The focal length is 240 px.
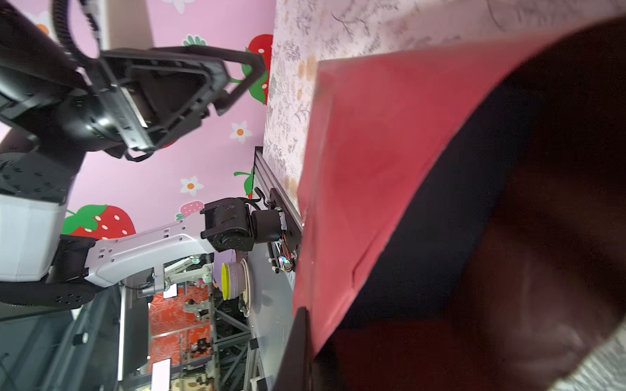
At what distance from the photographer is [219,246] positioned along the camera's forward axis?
1.403ft

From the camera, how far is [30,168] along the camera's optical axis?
0.218m

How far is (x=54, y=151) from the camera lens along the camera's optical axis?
8.71 inches

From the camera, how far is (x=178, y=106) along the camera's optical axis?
17.9cm

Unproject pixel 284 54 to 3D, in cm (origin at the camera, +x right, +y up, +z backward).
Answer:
(-6.1, 27.9, -48.7)

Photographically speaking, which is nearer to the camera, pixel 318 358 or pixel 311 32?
pixel 318 358

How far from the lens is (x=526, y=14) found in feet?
0.431

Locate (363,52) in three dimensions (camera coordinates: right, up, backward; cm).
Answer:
(5.6, 15.1, -25.9)

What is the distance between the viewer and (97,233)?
0.665 meters

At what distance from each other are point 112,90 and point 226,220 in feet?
0.919

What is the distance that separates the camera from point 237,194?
780 mm

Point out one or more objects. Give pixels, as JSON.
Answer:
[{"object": "gift box", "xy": [451, 209]}]

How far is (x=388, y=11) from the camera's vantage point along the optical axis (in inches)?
8.80

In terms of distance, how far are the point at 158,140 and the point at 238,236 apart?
0.266 metres

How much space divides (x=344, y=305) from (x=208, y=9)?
26.96 inches

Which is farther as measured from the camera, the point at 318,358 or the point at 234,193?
the point at 234,193

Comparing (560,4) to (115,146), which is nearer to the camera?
(560,4)

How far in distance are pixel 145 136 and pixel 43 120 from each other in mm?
137
